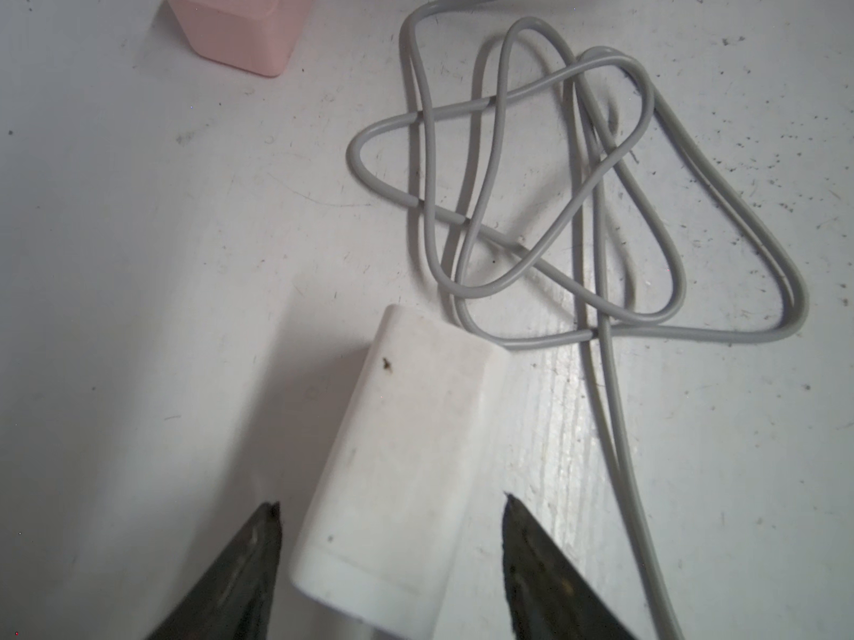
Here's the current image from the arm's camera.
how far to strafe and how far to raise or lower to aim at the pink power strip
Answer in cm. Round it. 5 cm to the left / 11 cm up.
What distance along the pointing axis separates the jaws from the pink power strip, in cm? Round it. Approximately 10 cm.
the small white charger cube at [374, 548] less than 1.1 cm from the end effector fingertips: Nope.
